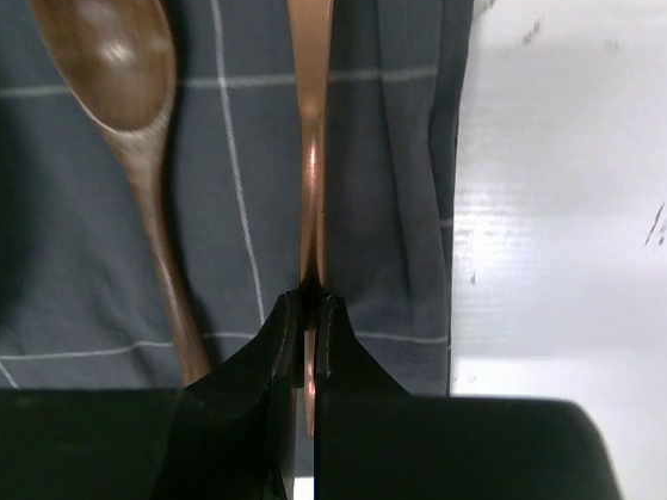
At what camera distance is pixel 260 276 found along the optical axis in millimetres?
151

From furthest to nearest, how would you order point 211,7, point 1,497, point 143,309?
point 143,309 → point 211,7 → point 1,497

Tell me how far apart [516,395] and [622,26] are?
0.422 ft

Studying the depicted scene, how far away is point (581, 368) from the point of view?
0.572 ft

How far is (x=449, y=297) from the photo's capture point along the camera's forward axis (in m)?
0.15

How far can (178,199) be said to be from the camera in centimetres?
13.8

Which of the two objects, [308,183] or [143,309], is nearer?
[308,183]

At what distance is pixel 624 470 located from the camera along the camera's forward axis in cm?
20.5

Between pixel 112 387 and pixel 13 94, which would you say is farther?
pixel 112 387

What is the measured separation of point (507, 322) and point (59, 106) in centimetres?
15.5

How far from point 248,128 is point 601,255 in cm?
11.6

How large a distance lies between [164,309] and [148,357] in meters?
0.02

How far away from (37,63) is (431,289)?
128 millimetres

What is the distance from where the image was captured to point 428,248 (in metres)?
0.14

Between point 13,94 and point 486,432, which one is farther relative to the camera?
point 13,94

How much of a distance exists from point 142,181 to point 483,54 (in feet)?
0.32

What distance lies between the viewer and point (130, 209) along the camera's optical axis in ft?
0.46

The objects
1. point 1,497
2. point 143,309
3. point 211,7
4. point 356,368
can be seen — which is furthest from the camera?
point 143,309

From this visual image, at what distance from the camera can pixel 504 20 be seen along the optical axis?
0.11m

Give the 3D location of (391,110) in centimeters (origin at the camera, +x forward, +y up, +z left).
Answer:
(12.1, 3.6, -1.5)

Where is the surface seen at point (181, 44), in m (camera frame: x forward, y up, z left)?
(0.116, 0.051, 0.038)

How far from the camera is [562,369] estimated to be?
0.574ft

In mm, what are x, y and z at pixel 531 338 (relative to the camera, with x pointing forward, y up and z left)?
(168, -32, -71)
